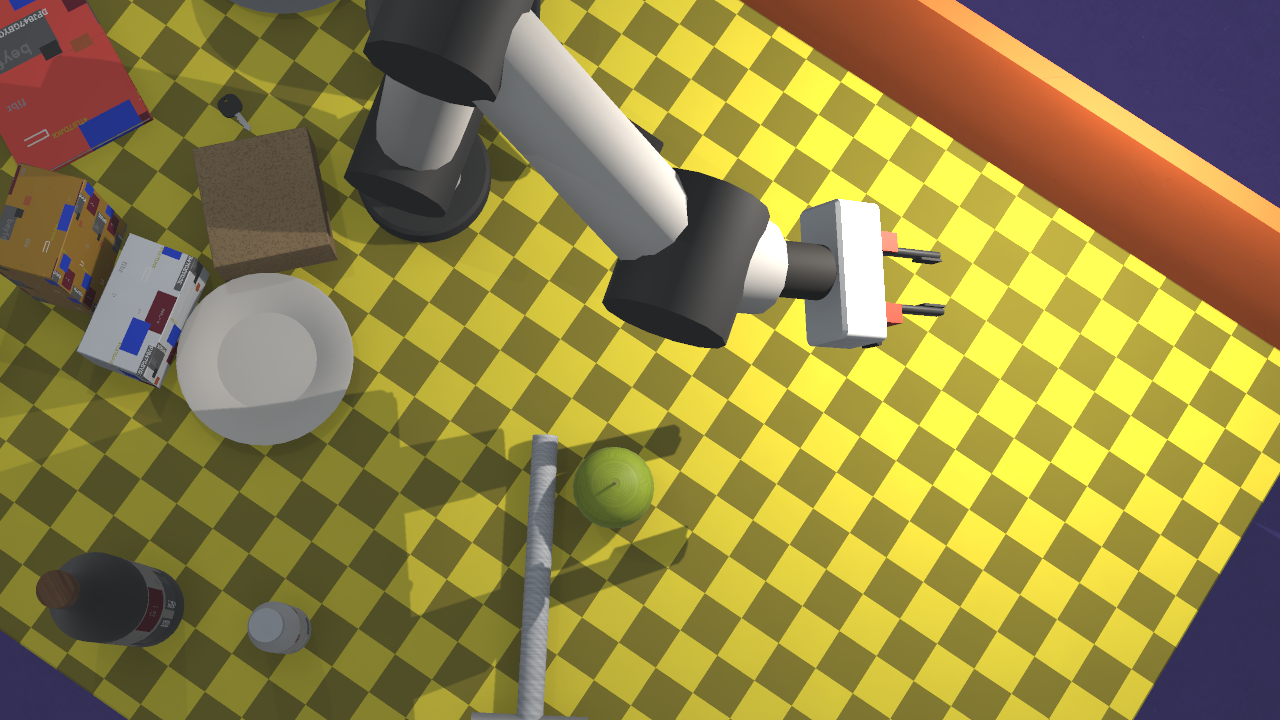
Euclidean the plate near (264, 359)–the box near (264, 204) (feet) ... 0.5
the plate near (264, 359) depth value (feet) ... 5.6
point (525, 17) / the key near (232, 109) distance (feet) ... 2.0
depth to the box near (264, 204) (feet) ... 5.5
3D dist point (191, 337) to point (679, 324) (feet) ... 2.0
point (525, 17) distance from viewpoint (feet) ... 4.1
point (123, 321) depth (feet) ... 5.4
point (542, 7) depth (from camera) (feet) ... 5.9
